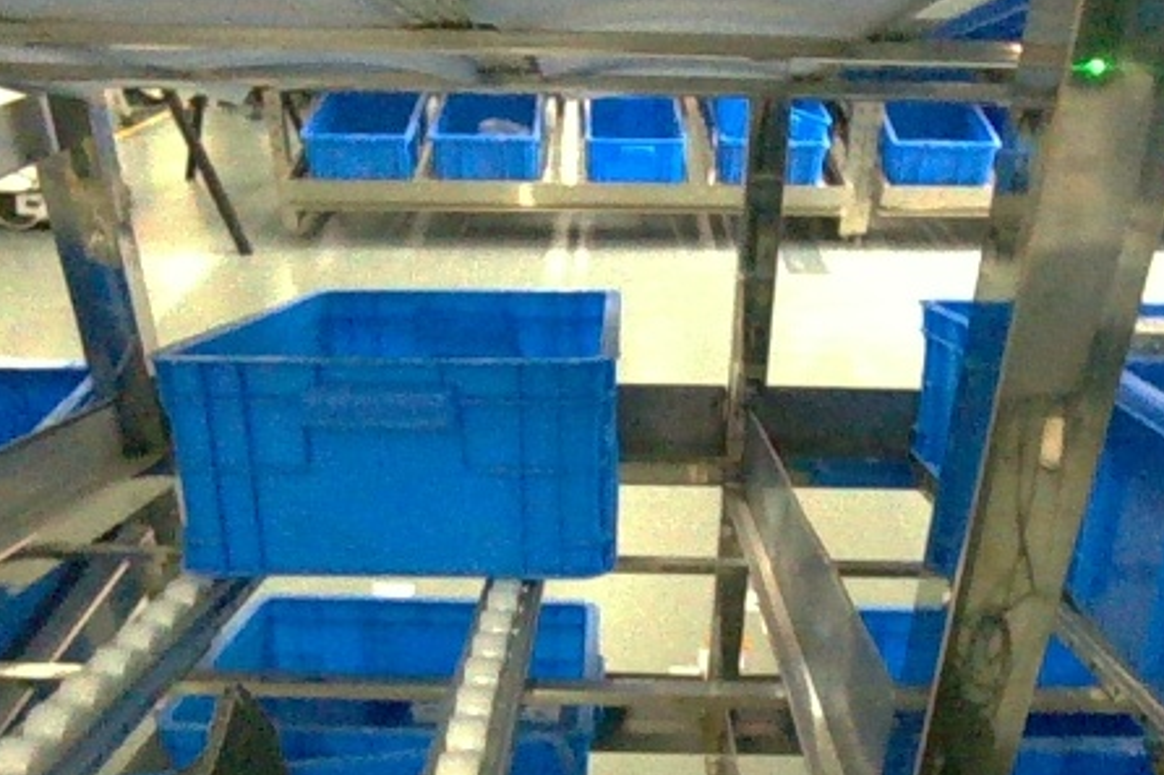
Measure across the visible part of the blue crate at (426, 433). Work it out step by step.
Real size ≈ 30.6 cm
Edges: (173, 433), (614, 433)
Size in pixels = 614 - 173 = 441 px
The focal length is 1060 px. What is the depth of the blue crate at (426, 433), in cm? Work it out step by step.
Distance = focal length * real size / size in pixels = 1060 * 30.6 / 441 = 73.6 cm
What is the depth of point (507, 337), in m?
1.129
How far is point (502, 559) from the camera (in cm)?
76.2
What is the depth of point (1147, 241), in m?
0.299
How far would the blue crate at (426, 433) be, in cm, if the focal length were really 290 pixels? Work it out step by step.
Distance = focal length * real size / size in pixels = 290 * 30.6 / 441 = 20.1 cm
